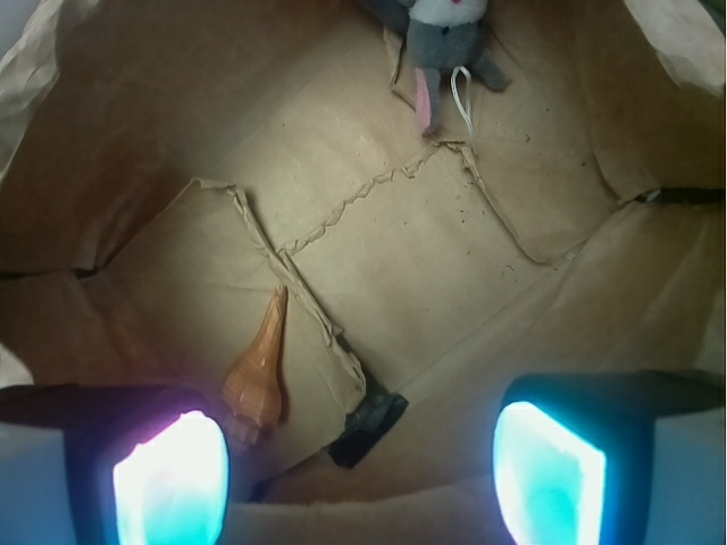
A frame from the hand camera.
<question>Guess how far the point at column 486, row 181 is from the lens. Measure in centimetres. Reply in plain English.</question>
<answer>Along the camera's viewing axis, the point at column 486, row 181 is 18.7 centimetres out.</answer>
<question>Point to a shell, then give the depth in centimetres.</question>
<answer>column 260, row 372, 19.0 centimetres</answer>
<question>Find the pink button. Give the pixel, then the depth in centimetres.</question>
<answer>No pink button in view, so I can't say.</answer>
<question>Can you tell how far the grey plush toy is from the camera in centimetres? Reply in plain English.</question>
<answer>From the lens, the grey plush toy is about 12.7 centimetres away.</answer>
